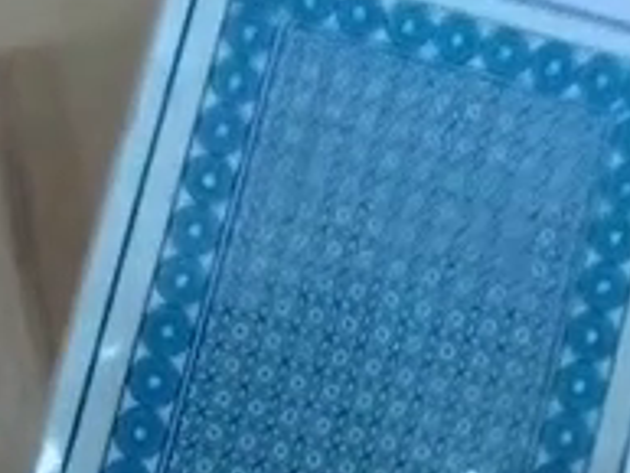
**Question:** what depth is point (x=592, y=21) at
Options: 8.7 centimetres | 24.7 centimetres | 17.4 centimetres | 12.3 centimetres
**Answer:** 12.3 centimetres

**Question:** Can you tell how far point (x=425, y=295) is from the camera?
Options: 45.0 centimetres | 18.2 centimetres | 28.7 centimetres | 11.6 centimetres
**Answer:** 11.6 centimetres

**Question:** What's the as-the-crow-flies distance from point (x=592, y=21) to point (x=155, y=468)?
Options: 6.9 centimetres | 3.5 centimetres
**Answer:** 6.9 centimetres

